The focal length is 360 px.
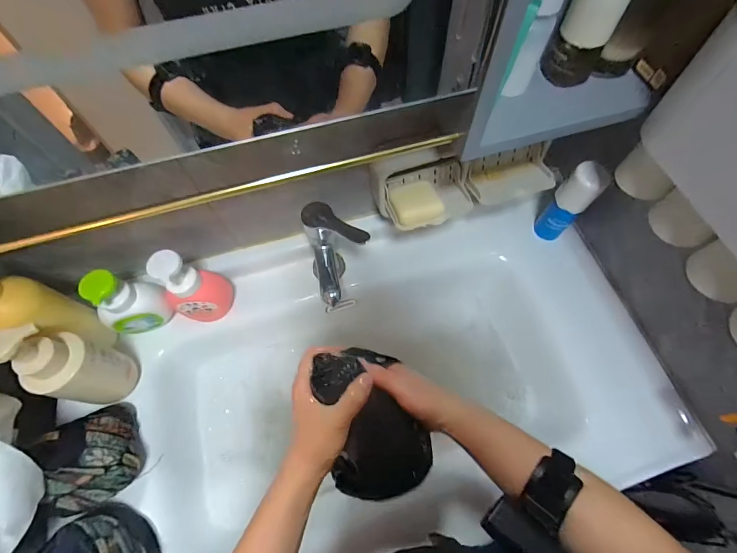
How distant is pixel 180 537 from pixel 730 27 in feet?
2.719

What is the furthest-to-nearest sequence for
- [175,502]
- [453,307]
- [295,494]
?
[453,307] → [175,502] → [295,494]

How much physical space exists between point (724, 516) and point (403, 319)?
1.799 feet

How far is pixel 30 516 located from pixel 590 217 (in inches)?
33.77

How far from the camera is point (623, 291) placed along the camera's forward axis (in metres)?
0.608

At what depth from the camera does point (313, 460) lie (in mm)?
323

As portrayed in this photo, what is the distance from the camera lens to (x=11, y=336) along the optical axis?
1.308 ft

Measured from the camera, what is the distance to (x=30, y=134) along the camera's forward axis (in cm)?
68.8

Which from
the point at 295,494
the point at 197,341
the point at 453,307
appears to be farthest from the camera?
the point at 453,307

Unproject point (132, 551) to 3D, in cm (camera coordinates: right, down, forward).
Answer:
(-28.6, 33.2, 43.5)

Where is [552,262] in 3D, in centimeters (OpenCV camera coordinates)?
(32.3, -2.4, 63.2)

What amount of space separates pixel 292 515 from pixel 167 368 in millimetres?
377

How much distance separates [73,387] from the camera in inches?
17.64

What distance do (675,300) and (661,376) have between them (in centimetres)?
12.1

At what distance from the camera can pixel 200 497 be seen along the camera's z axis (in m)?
0.549

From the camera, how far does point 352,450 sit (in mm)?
395

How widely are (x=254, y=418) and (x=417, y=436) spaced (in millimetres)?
334

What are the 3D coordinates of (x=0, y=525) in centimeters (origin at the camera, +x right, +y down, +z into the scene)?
(-36.3, 24.6, 35.5)

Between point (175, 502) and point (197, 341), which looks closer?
point (175, 502)

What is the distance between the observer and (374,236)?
661mm

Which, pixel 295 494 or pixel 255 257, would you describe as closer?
pixel 295 494

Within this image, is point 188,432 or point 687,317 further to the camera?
point 188,432

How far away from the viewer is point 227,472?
57.5 centimetres
